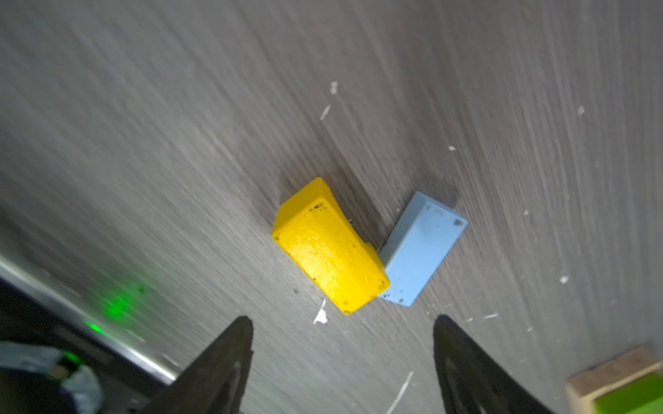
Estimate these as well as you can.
With a barrier placed midway between the blue cube located at (x=429, y=227) and the yellow brick located at (x=314, y=233), which side of it in the image, right or left, would the arm reach to grab the yellow brick located at (x=314, y=233)? Answer: Left.
Which direction should the blue cube located at (x=429, y=227) be nudged, right or left, to bring it sideways toward the yellow brick located at (x=314, y=233) in the picture? Answer: Left.
